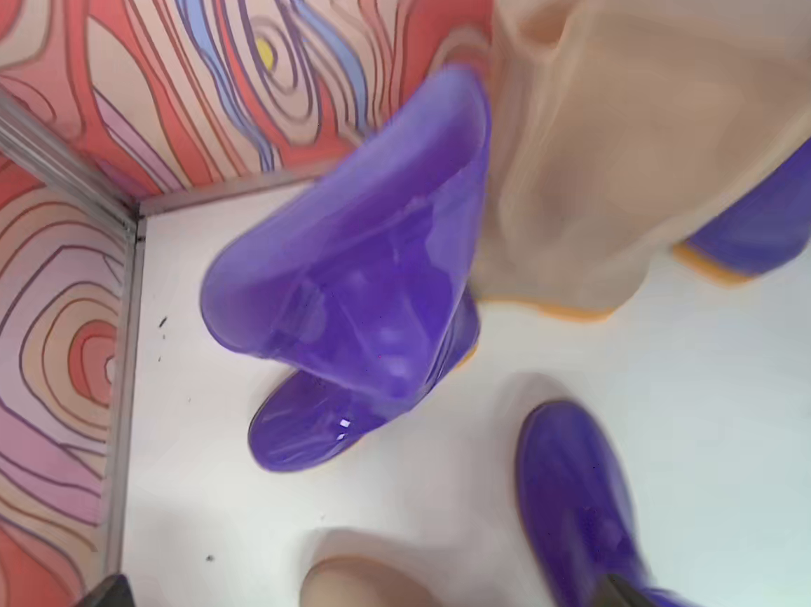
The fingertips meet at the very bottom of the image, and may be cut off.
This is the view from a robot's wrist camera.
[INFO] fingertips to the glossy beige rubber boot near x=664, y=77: 24.9 cm
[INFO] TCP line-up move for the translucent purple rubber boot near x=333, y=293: left by 1.3 cm / up by 0.7 cm
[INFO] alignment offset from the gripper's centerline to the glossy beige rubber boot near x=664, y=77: right by 14.1 cm / up by 9.1 cm
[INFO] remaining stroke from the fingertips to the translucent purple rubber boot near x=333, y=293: 14.0 cm
